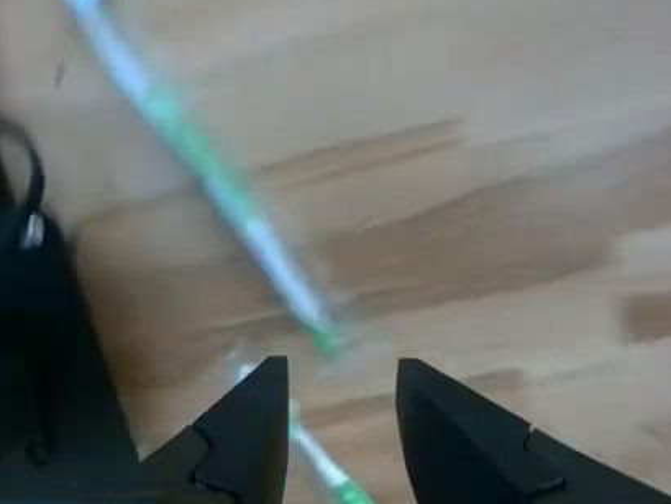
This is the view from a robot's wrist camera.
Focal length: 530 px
- What side-to-side motion aligns the claw with the green toothbrush at (340, 485) (cm)?
- 1.1 cm to the right
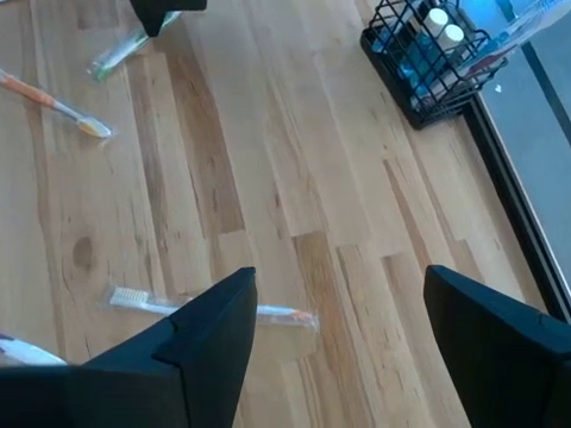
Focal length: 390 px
- What side-to-side motion aligns the claw with the black rack at (431, 95) (cm)?
- 13.2 cm to the right
